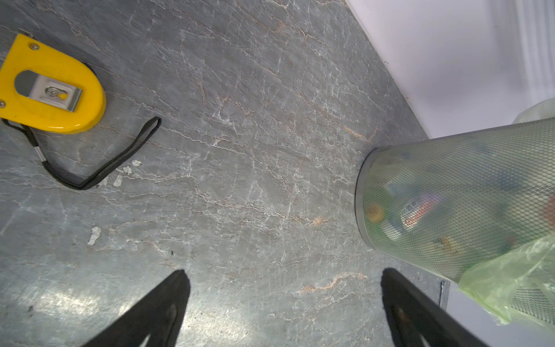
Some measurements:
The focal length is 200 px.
> Looking down the gripper's axis, how far ahead of the tips is the yellow tape measure at (49,86)? Tell me briefly.
Still 9.2 cm.
> Relative to the gripper's current aim, how far over and up or down is the yellow tape measure at (49,86)? Tell me briefly.
Approximately 17.0 cm left and 7.5 cm up.
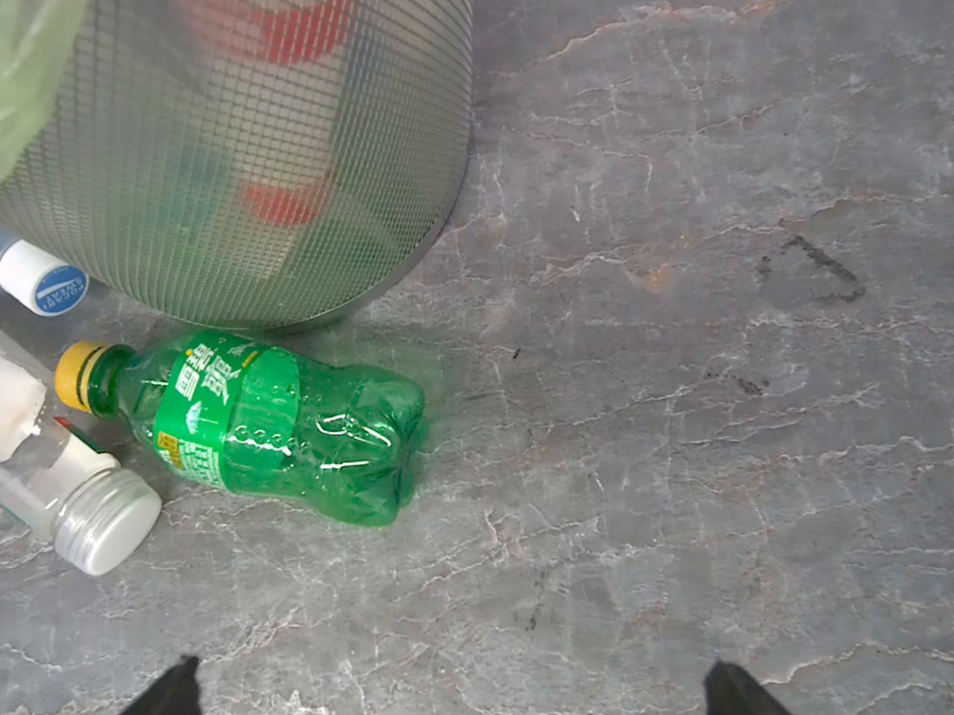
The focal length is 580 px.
> Looking down the gripper's axis, how far ahead of the tips is the green bottle? Tell me briefly.
Still 13.2 cm.
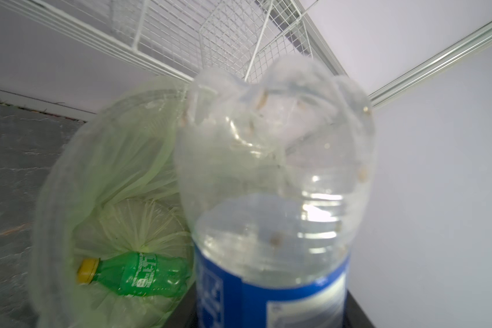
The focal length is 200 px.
> Looking down the gripper's axis, how far ahead of the tips is the green bottle at (137,274)? Tell me briefly.
Still 13.5 cm.
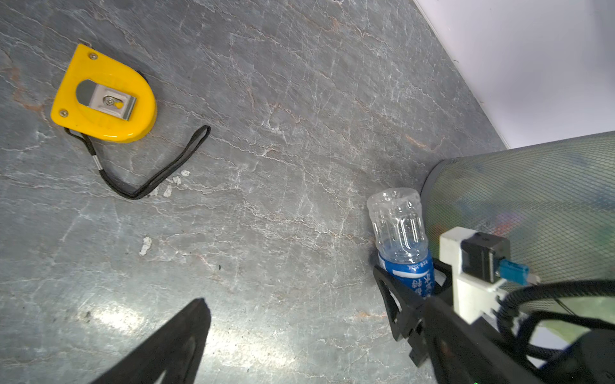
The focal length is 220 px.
> Looking down the gripper's axis, how far ahead of the tips is the blue-labelled bottle? Tell me briefly.
Still 14.5 cm.
